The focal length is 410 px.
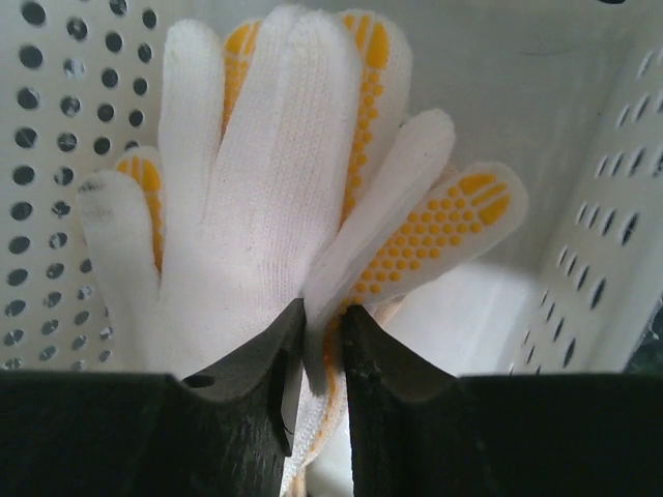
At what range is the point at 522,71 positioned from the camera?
14.5cm

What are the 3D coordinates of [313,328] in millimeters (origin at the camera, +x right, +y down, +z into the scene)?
(-6, 24, 131)

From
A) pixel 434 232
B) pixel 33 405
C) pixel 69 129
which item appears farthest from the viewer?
pixel 69 129

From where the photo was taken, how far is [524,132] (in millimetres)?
148

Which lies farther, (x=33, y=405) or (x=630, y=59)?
(x=630, y=59)

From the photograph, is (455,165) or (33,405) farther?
(455,165)

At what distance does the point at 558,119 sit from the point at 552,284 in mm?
59

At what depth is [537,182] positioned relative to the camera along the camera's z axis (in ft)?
0.488

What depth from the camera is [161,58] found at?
0.190 metres

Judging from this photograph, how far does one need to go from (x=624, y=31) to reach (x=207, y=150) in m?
0.141

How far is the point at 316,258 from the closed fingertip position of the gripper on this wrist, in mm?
24

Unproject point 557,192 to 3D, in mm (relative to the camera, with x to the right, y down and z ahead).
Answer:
(82, -22, 147)

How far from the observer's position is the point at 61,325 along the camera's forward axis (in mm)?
198

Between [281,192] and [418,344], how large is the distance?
9.1 centimetres

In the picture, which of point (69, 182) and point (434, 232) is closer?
point (434, 232)

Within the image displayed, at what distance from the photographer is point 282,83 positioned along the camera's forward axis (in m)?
0.121

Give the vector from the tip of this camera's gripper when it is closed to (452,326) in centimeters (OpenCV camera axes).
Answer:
(5.2, 1.1, 1.9)

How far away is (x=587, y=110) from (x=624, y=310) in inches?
3.49

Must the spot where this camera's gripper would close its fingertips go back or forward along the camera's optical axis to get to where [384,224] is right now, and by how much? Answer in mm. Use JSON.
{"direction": "back", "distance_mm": 30}

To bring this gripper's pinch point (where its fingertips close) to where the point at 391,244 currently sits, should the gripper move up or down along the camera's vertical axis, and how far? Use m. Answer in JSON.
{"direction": "up", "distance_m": 0.022}

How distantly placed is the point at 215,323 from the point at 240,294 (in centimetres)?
2.0

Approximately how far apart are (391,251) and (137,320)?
0.405ft

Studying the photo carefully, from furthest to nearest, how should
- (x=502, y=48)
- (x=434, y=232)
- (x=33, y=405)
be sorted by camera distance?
1. (x=502, y=48)
2. (x=434, y=232)
3. (x=33, y=405)

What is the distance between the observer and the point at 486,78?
0.150m

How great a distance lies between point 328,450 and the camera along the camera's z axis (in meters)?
0.200

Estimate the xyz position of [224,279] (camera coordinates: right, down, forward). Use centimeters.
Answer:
(-4.0, 1.0, 15.2)

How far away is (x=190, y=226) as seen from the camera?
15.4cm
